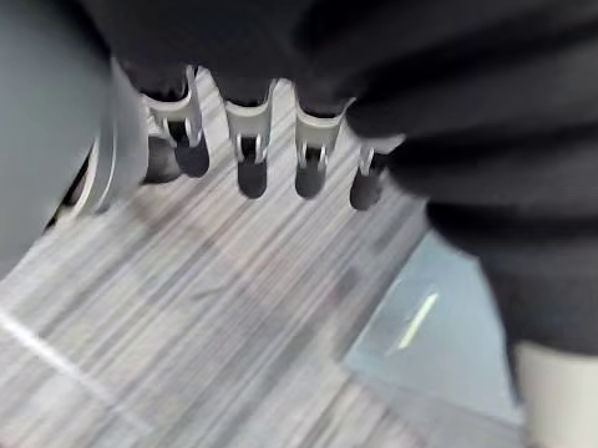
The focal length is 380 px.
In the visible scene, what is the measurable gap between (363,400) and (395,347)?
17.5 cm

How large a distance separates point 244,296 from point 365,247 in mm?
237

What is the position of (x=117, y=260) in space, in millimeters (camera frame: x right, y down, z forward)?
(-263, 55, 571)

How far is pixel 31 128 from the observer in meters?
0.124

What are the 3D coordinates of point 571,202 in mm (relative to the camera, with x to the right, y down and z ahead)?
(48, -4, 63)

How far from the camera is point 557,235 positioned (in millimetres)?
70

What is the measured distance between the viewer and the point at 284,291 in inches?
25.14

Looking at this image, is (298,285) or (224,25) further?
(298,285)

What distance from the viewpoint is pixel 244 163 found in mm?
172

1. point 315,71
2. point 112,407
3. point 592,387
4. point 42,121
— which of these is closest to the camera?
point 315,71

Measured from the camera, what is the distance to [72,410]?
1.746ft

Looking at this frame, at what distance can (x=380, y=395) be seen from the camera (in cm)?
66.8

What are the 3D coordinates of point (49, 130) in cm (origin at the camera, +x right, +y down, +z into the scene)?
(-8.0, -3.0, 13.0)

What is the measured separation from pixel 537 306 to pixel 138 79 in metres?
0.111

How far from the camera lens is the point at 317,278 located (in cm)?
65.8

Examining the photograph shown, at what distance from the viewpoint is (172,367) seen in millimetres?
572

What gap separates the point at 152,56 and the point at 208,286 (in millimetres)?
557

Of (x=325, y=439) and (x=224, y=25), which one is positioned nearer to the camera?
(x=224, y=25)

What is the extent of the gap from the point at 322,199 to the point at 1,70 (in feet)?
1.909

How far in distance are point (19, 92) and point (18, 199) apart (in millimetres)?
38

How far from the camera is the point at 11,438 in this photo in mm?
510

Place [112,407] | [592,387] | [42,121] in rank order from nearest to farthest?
1. [592,387]
2. [42,121]
3. [112,407]

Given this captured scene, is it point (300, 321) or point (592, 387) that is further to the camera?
point (300, 321)
